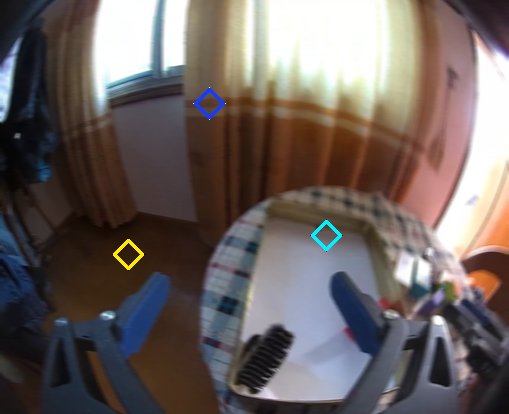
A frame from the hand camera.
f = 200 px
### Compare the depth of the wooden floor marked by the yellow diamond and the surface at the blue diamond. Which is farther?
wooden floor marked by the yellow diamond

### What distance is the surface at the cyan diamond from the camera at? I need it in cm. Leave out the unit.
32.2

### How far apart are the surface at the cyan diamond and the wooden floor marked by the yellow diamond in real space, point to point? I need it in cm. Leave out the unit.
108.6

